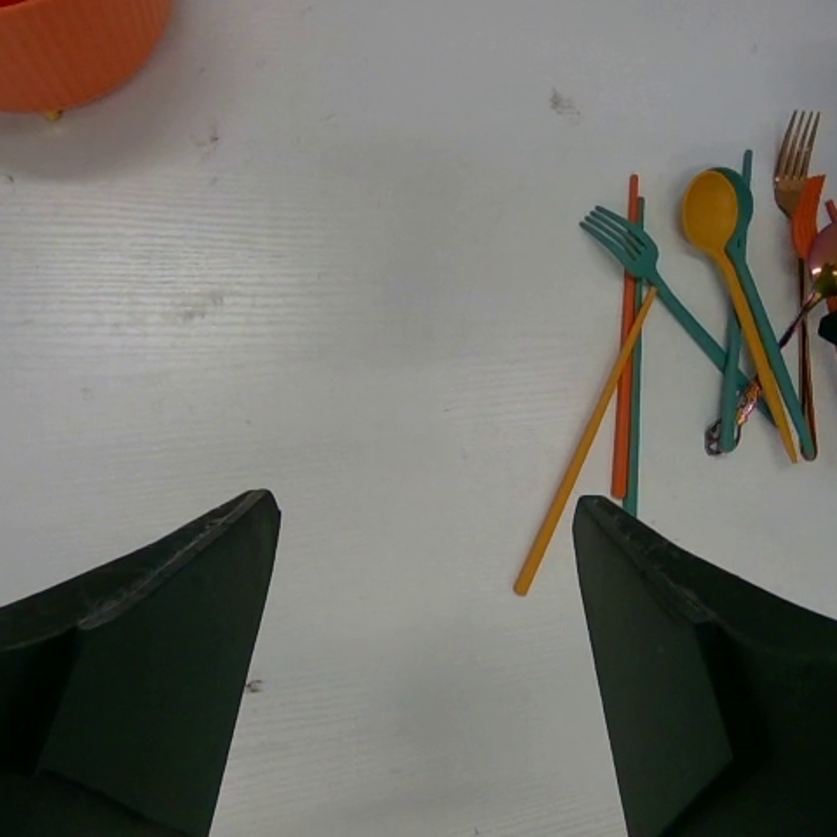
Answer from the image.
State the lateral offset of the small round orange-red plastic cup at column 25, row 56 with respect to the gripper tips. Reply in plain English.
For the fingers to line up with the small round orange-red plastic cup at column 25, row 56, the hand should shift 0.162 m to the left.
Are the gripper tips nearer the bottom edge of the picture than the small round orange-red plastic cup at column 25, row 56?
Yep.
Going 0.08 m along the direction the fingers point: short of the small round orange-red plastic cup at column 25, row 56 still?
Yep
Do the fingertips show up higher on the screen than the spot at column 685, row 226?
Nope.
